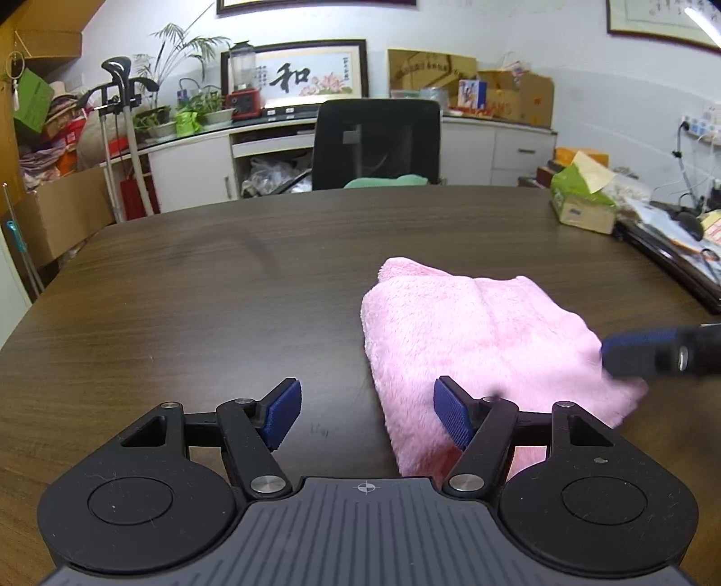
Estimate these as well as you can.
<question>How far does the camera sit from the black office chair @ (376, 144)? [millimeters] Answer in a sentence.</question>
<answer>From the lens, the black office chair @ (376, 144) is about 1050 mm away.</answer>
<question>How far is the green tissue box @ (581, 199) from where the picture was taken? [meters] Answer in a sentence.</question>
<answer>In this image, the depth of the green tissue box @ (581, 199) is roughly 0.427 m.</answer>
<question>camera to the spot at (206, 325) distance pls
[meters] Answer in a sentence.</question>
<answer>From the viewpoint of this photo, the spot at (206, 325) is 0.264 m away.</answer>
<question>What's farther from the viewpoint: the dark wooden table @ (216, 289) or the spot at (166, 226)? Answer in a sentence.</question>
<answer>Ranking the dark wooden table @ (216, 289) and the spot at (166, 226) by depth, the farther comes out as the spot at (166, 226).</answer>
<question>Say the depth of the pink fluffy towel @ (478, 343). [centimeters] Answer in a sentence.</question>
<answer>The distance between the lens and the pink fluffy towel @ (478, 343) is 19.4 cm.</answer>
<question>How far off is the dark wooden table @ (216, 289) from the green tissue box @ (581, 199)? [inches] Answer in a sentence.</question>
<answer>The estimated distance from the dark wooden table @ (216, 289) to the green tissue box @ (581, 199) is 20.4 in.</answer>
